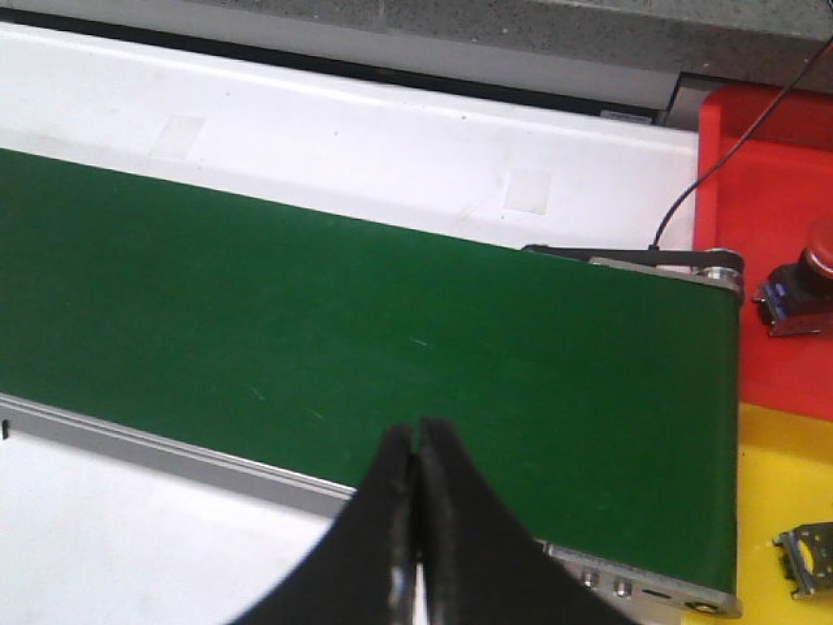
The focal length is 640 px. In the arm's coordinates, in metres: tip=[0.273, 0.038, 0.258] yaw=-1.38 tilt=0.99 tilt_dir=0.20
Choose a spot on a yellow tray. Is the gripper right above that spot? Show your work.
Yellow tray: at (785, 481)
Where the gripper would land: below the image
Offset right in the image ~ 0.188 m
Offset up in the image ~ 0.080 m
Image right, in the arm's axes = (cos(yaw), sin(yaw)) = (cos(-1.38), sin(-1.38)) = (0.190, -0.982)
Image up, in the arm's axes = (-sin(yaw), cos(yaw)) = (0.982, 0.190)
Move = offset right * image right + offset up * image up = 0.188 * (0.190, -0.982) + 0.080 * (0.982, 0.190) = (0.114, -0.169) m
Target = tip + move = (0.273, 0.038) + (0.114, -0.169) = (0.387, -0.131) m
Distance to move = sqrt(0.114**2 + (-0.169)**2) = 0.204 m
Lined up (within 0.02 m)? 0.204 >= 0.02, so no
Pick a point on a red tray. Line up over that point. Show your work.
Red tray: at (759, 205)
Where the gripper would land: below the image
Offset right in the image ~ 0.230 m
Offset up in the image ~ 0.270 m
Image right, in the arm's axes = (cos(yaw), sin(yaw)) = (cos(-1.38), sin(-1.38)) = (0.190, -0.982)
Image up, in the arm's axes = (-sin(yaw), cos(yaw)) = (0.982, 0.190)
Move = offset right * image right + offset up * image up = 0.230 * (0.190, -0.982) + 0.270 * (0.982, 0.190) = (0.309, -0.175) m
Target = tip + move = (0.273, 0.038) + (0.309, -0.175) = (0.582, -0.137) m
Distance to move = sqrt(0.309**2 + (-0.175)**2) = 0.355 m
Lined up to begin with (within 0.02 m)? 0.355 >= 0.02, so no
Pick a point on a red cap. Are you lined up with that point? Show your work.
Red cap: at (820, 237)
Where the gripper would land: below the image
Offset right in the image ~ 0.207 m
Offset up in the image ~ 0.180 m
Image right, in the arm's axes = (cos(yaw), sin(yaw)) = (cos(-1.38), sin(-1.38)) = (0.190, -0.982)
Image up, in the arm's axes = (-sin(yaw), cos(yaw)) = (0.982, 0.190)
Move = offset right * image right + offset up * image up = 0.207 * (0.190, -0.982) + 0.180 * (0.982, 0.190) = (0.216, -0.169) m
Target = tip + move = (0.273, 0.038) + (0.216, -0.169) = (0.489, -0.131) m
Distance to move = sqrt(0.216**2 + (-0.169)**2) = 0.274 m
Lined up (within 0.02 m)? 0.274 >= 0.02, so no
